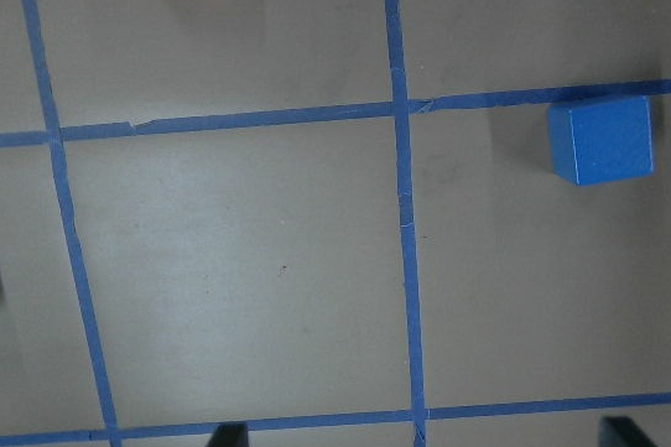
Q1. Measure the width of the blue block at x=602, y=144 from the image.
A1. 0.061 meters

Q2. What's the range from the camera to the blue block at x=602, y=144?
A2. 0.352 meters

